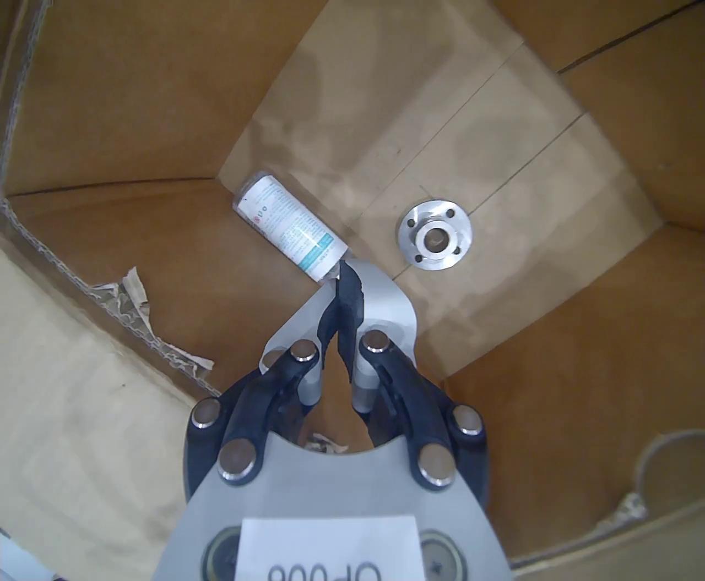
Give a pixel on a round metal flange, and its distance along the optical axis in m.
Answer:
(435, 236), 0.215 m

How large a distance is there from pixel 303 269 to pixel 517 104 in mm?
198

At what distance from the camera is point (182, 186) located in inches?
7.46

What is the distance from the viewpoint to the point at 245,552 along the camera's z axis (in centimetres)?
4.3

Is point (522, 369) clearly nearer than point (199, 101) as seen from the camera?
No

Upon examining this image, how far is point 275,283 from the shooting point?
7.76 inches

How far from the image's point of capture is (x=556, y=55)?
0.144 metres

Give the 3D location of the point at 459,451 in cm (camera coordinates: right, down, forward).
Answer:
(2.9, 4.2, 6.2)

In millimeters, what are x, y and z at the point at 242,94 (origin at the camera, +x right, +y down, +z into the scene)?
(-67, -129, 176)

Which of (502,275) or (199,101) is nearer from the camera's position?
(199,101)

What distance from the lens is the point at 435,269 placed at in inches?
8.70

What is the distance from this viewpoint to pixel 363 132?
19.6 cm

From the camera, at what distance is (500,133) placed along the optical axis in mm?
179

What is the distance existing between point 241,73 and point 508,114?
0.593 feet

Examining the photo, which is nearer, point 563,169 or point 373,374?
point 373,374

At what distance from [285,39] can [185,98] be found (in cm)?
8.3

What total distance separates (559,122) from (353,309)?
20.3cm

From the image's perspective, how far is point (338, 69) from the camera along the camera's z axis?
183 mm
